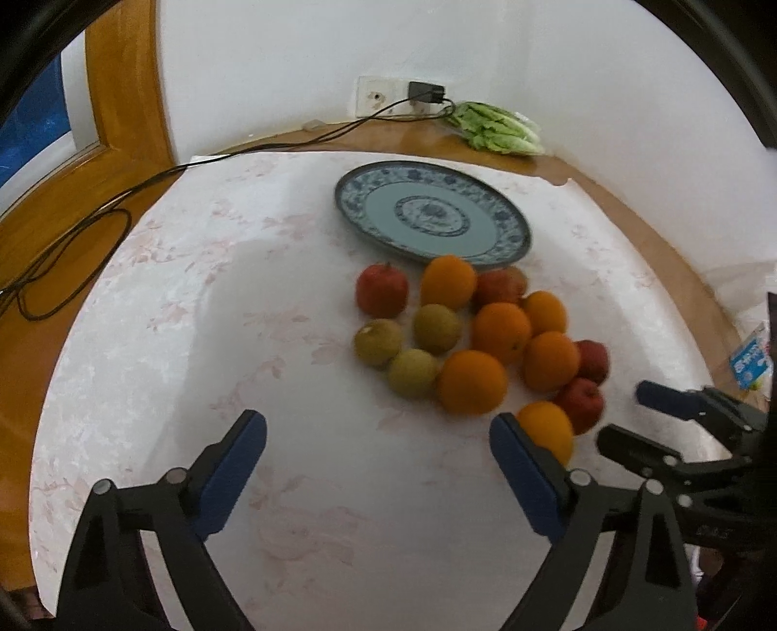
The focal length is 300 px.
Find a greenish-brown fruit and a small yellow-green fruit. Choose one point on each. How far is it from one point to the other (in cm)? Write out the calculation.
Greenish-brown fruit: pixel (435, 325), depth: about 15.3 cm
Small yellow-green fruit: pixel (379, 340), depth: about 14.4 cm
Gap across the image: about 3.1 cm
Depth gap = 15.3 - 14.4 = 0.9 cm
Straight-line distance = sqrt(gap across the image^2 + depth gap^2) = sqrt(3.1^2 + 0.9^2) = 3.2 cm
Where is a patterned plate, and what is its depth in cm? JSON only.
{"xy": [427, 211], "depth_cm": 24.9}
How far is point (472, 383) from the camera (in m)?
0.129
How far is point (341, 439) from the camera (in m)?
0.133
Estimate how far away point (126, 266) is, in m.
0.185
